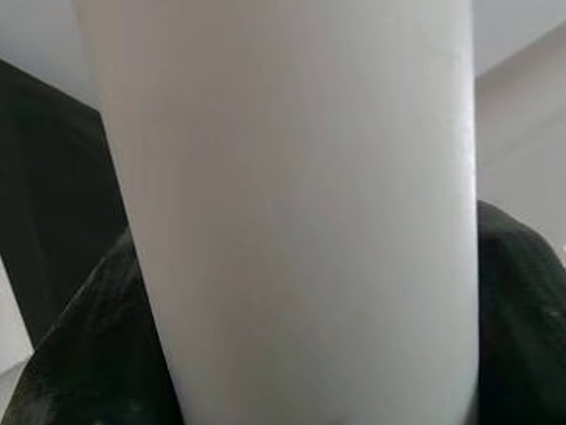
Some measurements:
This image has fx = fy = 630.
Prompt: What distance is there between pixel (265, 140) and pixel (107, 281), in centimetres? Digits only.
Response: 3

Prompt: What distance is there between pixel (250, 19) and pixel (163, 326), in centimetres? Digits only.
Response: 3

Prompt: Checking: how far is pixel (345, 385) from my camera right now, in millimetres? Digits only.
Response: 56

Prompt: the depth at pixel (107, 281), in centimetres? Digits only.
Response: 7

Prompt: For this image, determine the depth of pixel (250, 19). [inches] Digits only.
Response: 2

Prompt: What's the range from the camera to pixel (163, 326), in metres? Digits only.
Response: 0.06

